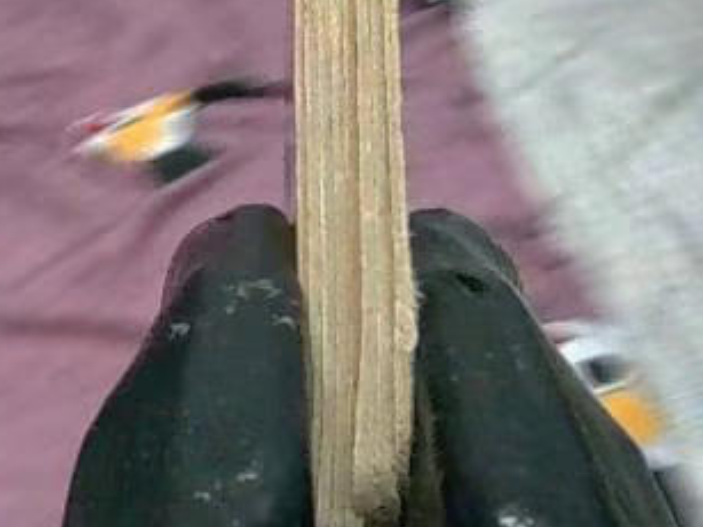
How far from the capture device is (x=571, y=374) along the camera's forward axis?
7.3cm

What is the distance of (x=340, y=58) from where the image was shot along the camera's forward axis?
8.4cm

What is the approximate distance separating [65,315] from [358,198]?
44.7 centimetres

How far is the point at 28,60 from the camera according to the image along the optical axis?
2.203ft

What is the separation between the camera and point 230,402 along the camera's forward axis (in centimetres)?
6.4

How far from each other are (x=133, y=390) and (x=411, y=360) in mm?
21

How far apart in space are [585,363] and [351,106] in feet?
1.459

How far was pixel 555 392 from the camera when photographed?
6.8 centimetres

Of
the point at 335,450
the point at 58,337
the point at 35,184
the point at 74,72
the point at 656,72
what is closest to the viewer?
the point at 335,450

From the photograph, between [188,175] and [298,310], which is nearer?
[298,310]

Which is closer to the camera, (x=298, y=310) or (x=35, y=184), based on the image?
(x=298, y=310)

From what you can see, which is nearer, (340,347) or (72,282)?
(340,347)

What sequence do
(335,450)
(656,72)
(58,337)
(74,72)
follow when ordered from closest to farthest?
(335,450), (58,337), (74,72), (656,72)

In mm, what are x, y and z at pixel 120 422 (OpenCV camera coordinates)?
(-17, 12, 68)

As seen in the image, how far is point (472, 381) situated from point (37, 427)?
1.365 ft

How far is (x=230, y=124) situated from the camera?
621mm

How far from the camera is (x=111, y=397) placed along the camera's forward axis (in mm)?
73

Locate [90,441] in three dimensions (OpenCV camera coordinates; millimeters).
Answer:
(-20, 13, 70)

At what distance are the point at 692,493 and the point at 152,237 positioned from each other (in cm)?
31.4

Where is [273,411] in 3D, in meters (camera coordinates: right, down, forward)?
(-0.005, 0.010, 0.064)

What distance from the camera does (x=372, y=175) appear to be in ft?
0.255

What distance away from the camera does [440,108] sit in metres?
0.649

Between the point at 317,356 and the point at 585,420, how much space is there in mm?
20
